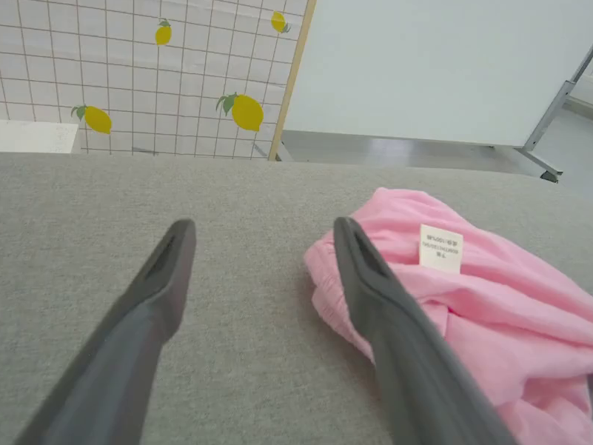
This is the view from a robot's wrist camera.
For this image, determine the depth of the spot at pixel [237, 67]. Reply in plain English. The z-distance from the camera to the spot at pixel [237, 67] is 30.1 in.
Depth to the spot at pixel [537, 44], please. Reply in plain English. In camera coordinates, the spot at pixel [537, 44] has a depth of 48.9 in.
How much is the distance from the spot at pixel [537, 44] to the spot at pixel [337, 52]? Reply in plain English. The Euclidean distance from the spot at pixel [537, 44] to the spot at pixel [337, 52] measures 28.6 in.
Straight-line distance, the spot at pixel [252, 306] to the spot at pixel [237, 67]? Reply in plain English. The vector from the spot at pixel [252, 306] to the spot at pixel [237, 67] has a length of 26.6 in.
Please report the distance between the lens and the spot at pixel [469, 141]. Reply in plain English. The z-distance from the camera to the spot at pixel [469, 141] is 56.5 in.
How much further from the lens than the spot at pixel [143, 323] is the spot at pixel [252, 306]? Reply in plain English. Taking the spot at pixel [143, 323] as the reference, the spot at pixel [252, 306] is farther away by 5.9 in.
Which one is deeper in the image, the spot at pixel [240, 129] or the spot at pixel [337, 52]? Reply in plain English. Between the spot at pixel [337, 52] and the spot at pixel [240, 129], the object deeper in the scene is the spot at pixel [337, 52].
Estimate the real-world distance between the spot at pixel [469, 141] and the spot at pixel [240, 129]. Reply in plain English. Straight-line distance, the spot at pixel [469, 141] to the spot at pixel [240, 129]: 38.3 in.
